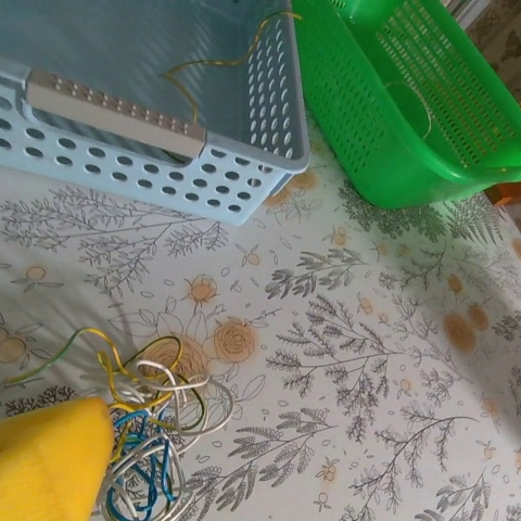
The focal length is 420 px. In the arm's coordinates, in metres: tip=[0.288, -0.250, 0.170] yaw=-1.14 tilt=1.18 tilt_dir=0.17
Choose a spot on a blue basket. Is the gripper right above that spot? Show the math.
Blue basket: pixel (126, 130)
Spot straight below the gripper: (158, 500)
Offset right in the picture ≈ -0.065 m
Offset up in the picture ≈ 0.146 m
Picture right, in the arm's axes = (cos(yaw), sin(yaw)) = (cos(-1.14), sin(-1.14)) = (0.418, -0.909)
Picture up, in the arm's axes = (-sin(yaw), cos(yaw)) = (0.909, 0.418)
Move = offset right · picture right + offset up · picture up = -0.065 · (0.418, -0.909) + 0.146 · (0.909, 0.418) = (0.106, 0.120) m
New position = tip + move = (0.288, -0.250) + (0.106, 0.120) = (0.394, -0.130) m
Distance to move = √(0.106² + 0.120²) = 0.160 m
Lined up (within 0.02 m)? 0.160 ≥ 0.02, so no
